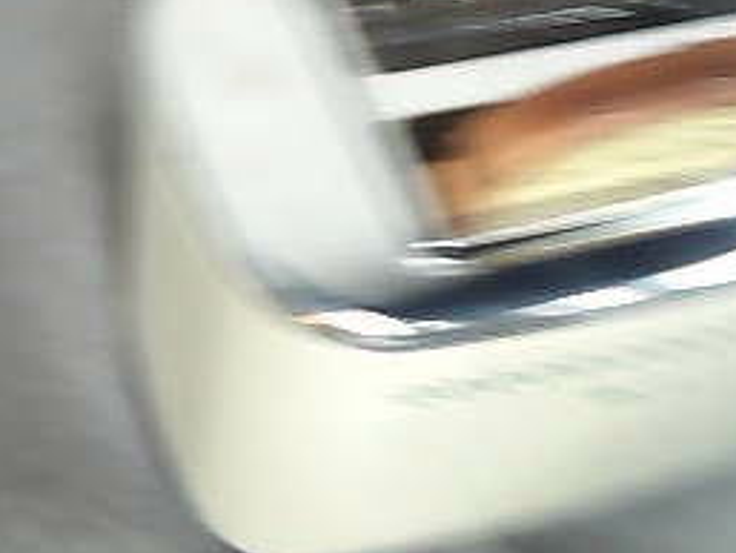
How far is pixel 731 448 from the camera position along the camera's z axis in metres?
0.507

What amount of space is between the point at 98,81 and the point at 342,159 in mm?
272

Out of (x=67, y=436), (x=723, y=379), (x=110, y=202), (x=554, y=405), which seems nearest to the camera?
(x=554, y=405)

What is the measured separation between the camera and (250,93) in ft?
1.192

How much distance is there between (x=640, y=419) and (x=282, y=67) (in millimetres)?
166

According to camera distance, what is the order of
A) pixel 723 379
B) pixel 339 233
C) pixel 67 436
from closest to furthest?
pixel 339 233
pixel 723 379
pixel 67 436

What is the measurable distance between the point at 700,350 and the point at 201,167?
0.159 meters

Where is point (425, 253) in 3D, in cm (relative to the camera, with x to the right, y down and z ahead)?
(1.5, -0.6, 34.0)

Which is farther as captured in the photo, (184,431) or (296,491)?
(184,431)

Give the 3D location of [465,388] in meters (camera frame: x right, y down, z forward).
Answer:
(0.027, 0.031, 0.362)

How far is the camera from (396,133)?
0.362 metres

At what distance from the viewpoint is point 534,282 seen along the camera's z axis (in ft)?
1.128

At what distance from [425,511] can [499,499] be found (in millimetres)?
29

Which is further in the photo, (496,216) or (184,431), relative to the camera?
(184,431)

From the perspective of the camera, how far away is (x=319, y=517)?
1.390ft

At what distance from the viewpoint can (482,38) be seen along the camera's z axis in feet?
1.455

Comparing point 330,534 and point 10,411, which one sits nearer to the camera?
point 330,534

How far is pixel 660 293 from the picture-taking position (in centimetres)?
35.6

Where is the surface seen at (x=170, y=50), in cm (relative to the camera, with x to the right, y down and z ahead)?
(-5.6, -6.4, 36.8)

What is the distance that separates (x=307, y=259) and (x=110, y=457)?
0.191 metres

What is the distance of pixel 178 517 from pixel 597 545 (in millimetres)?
163

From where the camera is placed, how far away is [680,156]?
35.9 cm

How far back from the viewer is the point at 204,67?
1.202 feet
